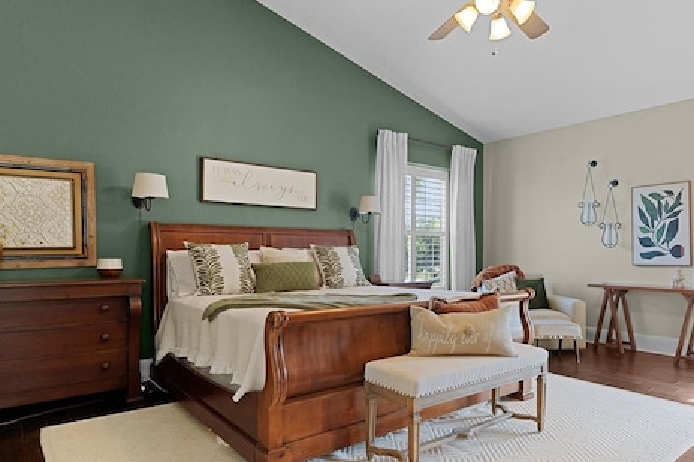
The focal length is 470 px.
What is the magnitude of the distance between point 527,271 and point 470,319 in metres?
4.08

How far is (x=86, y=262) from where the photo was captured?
13.6 ft

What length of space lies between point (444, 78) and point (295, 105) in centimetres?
182

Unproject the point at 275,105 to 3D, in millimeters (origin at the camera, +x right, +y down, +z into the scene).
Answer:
(-720, -1307, 5144)

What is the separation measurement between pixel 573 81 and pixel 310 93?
2.90 meters

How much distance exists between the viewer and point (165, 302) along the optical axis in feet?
14.3

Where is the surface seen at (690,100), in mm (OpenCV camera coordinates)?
(3675, -1396, 4782)

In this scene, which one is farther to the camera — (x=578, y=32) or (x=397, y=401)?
(x=578, y=32)

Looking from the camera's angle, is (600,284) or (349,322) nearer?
(349,322)

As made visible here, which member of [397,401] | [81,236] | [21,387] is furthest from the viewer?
[81,236]

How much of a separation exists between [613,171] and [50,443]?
5.93 meters

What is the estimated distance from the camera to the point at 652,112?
16.7 feet

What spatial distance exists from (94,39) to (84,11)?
0.73 feet

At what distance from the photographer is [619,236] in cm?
533

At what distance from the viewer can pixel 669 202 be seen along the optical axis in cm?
490

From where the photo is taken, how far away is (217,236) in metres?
4.65

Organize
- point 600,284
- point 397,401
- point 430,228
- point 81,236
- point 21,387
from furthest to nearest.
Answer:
1. point 430,228
2. point 600,284
3. point 81,236
4. point 21,387
5. point 397,401

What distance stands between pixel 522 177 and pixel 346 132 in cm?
265

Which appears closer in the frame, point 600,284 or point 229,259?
point 229,259

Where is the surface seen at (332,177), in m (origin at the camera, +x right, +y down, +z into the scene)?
(-0.14, -0.61, 5.52)

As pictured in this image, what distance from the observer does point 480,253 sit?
22.9 ft

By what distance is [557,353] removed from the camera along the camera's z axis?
507 centimetres

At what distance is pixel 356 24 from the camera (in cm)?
504
